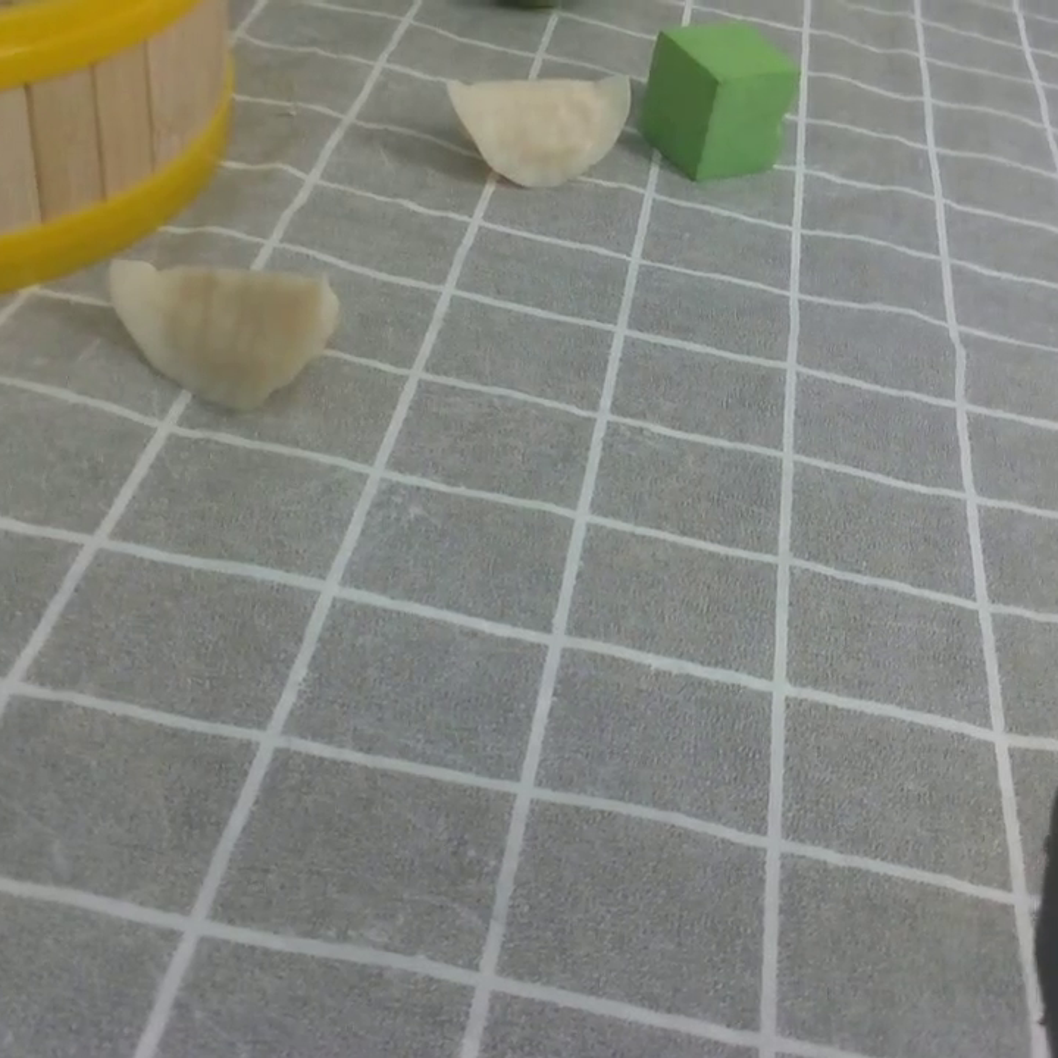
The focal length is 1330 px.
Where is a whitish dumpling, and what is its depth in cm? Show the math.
Position in the image: (542, 127)
Edge pixels: (539, 80), (543, 187)
Span in the image = √((543 - 539)² + (187 - 80)²) = 107 px
Physical span ≈ 3.4 cm
Distance from the camera = focal length · physical span / span in the image = 1330 · 3.4 / 107 = 42.3 cm
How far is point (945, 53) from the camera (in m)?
0.568
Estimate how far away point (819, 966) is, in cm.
23.5
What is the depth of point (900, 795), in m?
0.266
